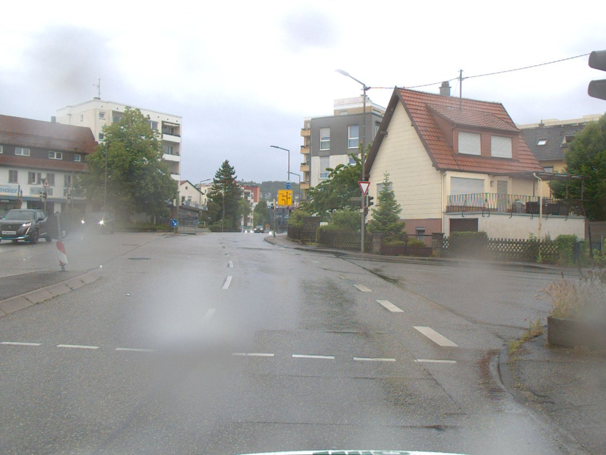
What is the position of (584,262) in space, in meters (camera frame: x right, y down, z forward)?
(3.72, 0.44, 7.91)

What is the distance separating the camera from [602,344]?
6.72 meters

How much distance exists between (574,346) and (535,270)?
15461 mm

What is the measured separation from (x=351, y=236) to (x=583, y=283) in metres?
25.2

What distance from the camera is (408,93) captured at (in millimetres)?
35636

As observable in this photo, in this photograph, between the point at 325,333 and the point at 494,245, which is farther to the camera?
the point at 494,245

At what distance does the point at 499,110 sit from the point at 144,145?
46081 mm

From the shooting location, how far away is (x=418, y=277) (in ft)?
58.1

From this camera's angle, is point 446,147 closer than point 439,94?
Yes

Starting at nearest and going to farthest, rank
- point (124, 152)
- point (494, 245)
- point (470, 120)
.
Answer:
point (494, 245) → point (470, 120) → point (124, 152)

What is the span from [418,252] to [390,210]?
343 centimetres

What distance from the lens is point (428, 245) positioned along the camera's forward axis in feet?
110

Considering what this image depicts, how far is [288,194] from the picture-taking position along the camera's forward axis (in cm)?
6246

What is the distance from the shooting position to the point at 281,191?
6255 cm

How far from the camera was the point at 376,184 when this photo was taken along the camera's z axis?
3817 cm

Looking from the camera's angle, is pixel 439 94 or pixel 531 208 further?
pixel 439 94

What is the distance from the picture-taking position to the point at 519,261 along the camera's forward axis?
24.5 m

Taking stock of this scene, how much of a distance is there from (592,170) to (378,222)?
16800 mm

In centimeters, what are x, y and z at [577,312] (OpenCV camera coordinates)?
(332, 98, 728)

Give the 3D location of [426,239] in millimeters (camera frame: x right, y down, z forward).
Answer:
(6850, 619, 33597)

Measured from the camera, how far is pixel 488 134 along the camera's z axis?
34602 millimetres

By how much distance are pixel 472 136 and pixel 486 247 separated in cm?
780

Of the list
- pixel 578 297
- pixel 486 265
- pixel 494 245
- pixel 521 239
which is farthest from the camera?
pixel 494 245
